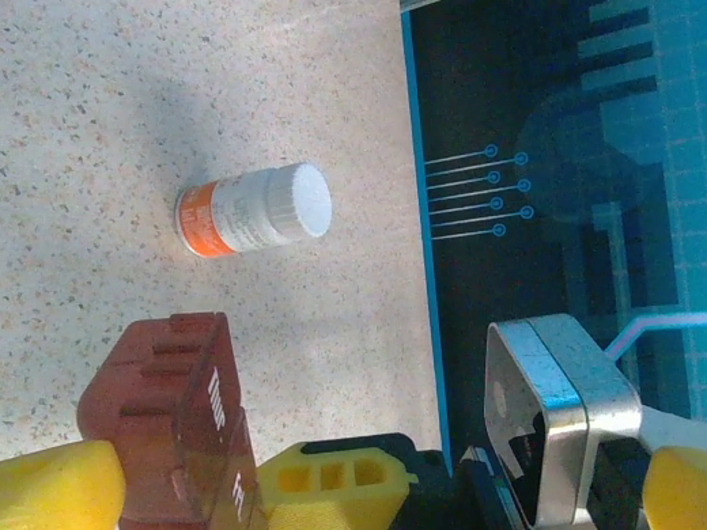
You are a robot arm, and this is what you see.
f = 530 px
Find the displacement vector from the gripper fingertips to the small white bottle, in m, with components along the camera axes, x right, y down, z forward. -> -0.057, -0.071, 0.185
